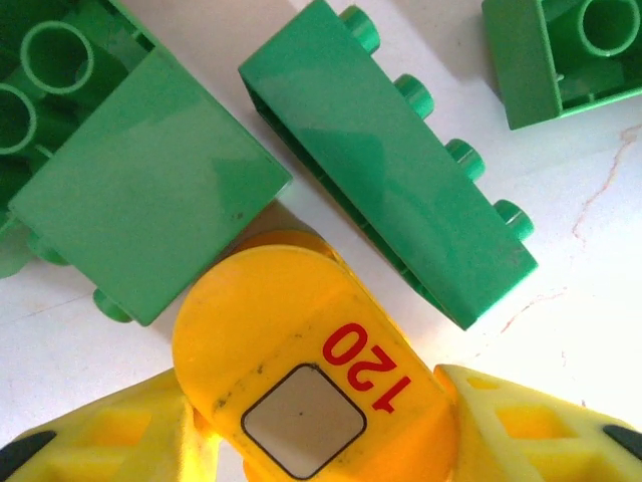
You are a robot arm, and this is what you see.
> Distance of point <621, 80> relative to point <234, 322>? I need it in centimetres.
9.8 cm
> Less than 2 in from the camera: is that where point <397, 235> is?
nope
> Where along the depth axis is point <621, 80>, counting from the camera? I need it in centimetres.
8.7 cm
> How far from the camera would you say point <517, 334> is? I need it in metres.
0.108 m
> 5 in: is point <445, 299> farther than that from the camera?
nope
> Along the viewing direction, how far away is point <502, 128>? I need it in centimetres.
10.1 cm
